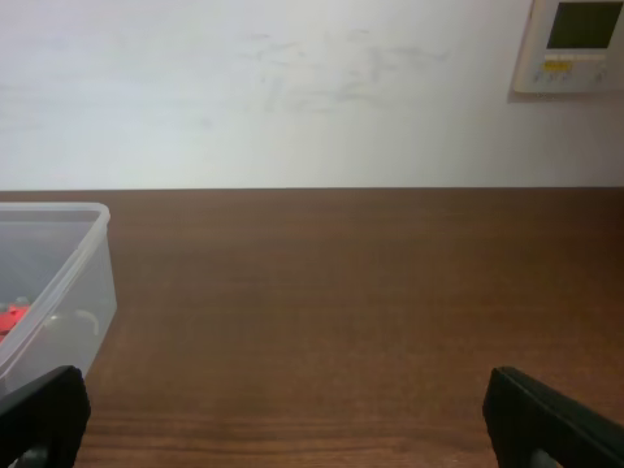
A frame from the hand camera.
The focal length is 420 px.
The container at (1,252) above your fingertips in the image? yes
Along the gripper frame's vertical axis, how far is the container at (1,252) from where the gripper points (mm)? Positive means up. -96
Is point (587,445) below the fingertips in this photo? yes
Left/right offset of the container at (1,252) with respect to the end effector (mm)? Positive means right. -246
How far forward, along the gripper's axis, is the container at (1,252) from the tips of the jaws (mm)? 251
